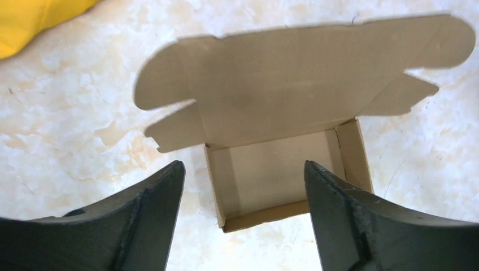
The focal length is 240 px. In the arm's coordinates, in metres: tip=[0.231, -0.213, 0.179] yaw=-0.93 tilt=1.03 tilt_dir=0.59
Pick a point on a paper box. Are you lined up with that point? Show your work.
Paper box: at (282, 84)
Spot straight below the gripper: (233, 170)
Offset right in the image ≈ 0.032 m
Offset up in the image ≈ 0.062 m
Image right, in the arm's axes = (cos(yaw), sin(yaw)) = (cos(-0.93), sin(-0.93)) = (0.598, -0.802)
Image up, in the arm's axes = (-sin(yaw), cos(yaw)) = (0.802, 0.598)
Move = offset right × image right + offset up × image up = 0.032 × (0.598, -0.802) + 0.062 × (0.802, 0.598) = (0.069, 0.011) m
Target = tip + move = (0.231, -0.213) + (0.069, 0.011) = (0.300, -0.202) m
Distance to move = √(0.069² + 0.011²) = 0.070 m
Lined up (within 0.02 m)? 0.070 ≥ 0.02, so no
